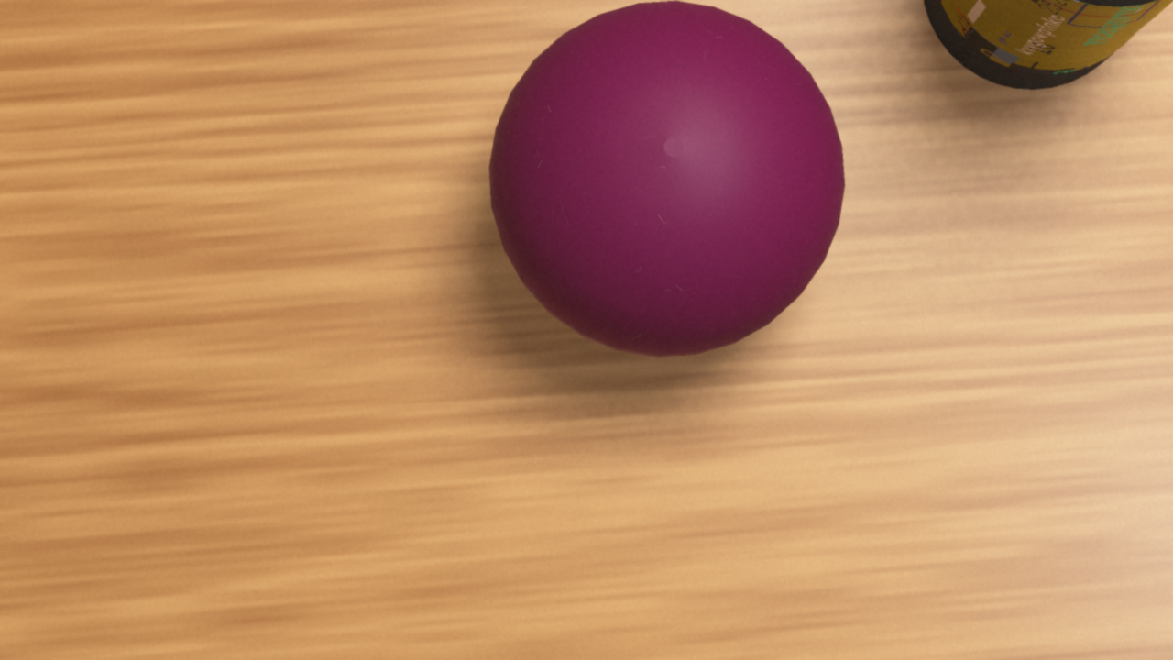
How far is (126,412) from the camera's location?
1.360ft

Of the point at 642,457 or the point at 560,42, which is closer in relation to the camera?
the point at 560,42

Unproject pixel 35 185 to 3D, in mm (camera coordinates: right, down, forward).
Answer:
(-113, -30, 419)

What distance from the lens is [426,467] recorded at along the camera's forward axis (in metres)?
0.414

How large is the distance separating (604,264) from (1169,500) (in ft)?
0.443

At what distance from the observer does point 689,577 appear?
0.412 metres

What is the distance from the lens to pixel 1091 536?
0.412 m

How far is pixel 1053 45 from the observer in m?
0.383

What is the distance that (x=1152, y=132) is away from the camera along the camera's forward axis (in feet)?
1.378

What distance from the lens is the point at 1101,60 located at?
1.328 ft

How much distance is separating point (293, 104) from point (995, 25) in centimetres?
14.2

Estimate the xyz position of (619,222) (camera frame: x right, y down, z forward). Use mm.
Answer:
(6, -19, 355)

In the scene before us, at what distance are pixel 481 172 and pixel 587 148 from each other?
67 mm

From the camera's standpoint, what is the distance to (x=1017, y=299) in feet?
1.368

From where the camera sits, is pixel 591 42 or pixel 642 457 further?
pixel 642 457

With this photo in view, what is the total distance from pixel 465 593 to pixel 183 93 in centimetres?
11.8

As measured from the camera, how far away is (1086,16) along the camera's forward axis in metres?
0.360

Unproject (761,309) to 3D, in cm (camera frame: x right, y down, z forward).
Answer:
(3.2, -0.4, 37.0)

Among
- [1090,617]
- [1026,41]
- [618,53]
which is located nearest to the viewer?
[618,53]

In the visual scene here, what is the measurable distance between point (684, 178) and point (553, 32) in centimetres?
8.2

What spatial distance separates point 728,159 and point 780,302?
1.33 inches

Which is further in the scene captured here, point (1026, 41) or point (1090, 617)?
point (1090, 617)

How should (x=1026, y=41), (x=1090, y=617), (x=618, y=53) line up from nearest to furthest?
(x=618, y=53) < (x=1026, y=41) < (x=1090, y=617)
